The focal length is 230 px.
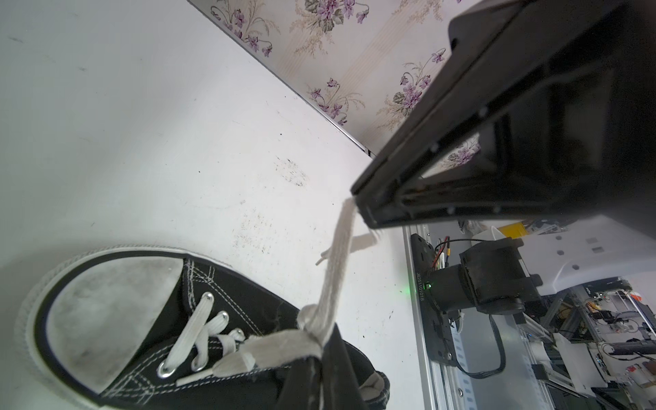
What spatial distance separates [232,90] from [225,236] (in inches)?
7.45

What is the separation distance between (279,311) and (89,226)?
143mm

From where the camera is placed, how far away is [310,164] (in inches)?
13.44

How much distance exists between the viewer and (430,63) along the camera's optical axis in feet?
1.452

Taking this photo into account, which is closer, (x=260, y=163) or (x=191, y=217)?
(x=191, y=217)

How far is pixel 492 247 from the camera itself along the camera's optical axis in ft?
1.095

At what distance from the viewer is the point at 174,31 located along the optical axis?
10.87 inches

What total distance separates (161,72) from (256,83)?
12.6 cm

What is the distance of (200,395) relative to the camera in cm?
13.3

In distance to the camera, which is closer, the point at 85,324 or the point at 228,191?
the point at 85,324

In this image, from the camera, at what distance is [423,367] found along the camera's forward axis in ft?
1.051

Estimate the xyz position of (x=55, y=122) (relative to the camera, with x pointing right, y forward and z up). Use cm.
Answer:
(-19.4, 16.6, 5.4)

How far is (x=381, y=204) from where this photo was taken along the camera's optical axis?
9.7 cm

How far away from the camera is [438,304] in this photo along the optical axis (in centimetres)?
37.9

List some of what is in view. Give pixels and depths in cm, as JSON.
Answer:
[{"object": "knot", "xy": [312, 321], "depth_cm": 9.0}]

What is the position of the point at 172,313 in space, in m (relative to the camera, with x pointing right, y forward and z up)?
(-0.090, 0.135, -0.061)

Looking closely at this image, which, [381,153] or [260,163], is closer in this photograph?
[381,153]

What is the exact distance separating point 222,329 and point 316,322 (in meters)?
0.096
